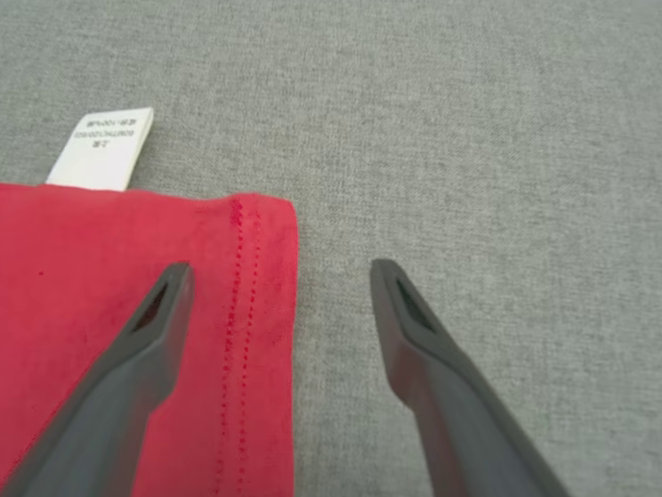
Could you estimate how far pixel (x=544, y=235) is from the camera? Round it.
15 cm

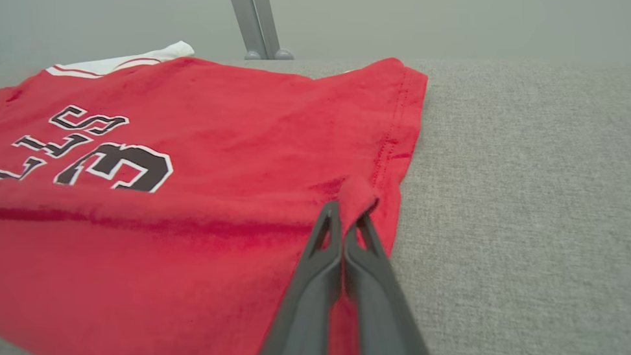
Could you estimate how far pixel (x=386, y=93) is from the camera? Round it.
22 cm

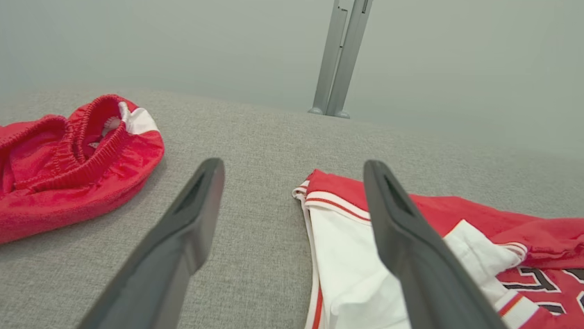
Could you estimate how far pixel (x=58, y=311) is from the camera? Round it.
20 cm

